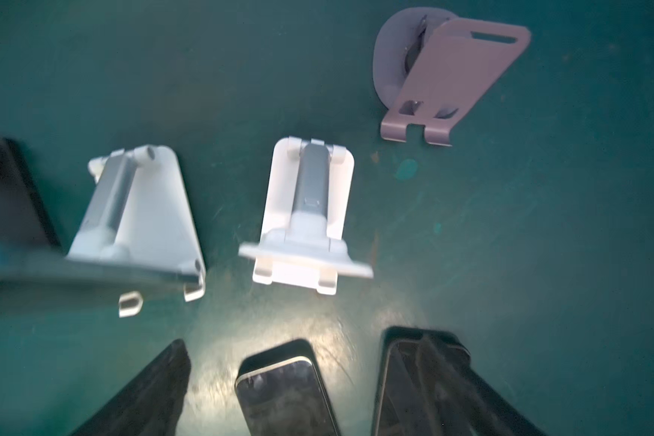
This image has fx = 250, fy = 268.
How big is the gap between the gripper tips and the black phone at <283, 397>?
16.3 centimetres
